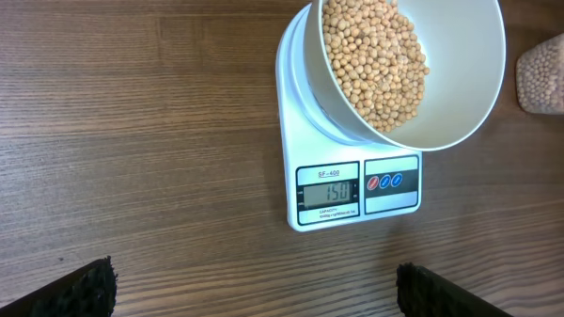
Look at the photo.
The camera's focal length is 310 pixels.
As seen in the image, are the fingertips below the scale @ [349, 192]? Yes.
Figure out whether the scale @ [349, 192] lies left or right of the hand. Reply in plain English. Right, no doubt.
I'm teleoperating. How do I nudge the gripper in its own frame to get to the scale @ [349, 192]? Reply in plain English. You'd move 8.3 cm to the right, 7.7 cm down and 18.6 cm forward.
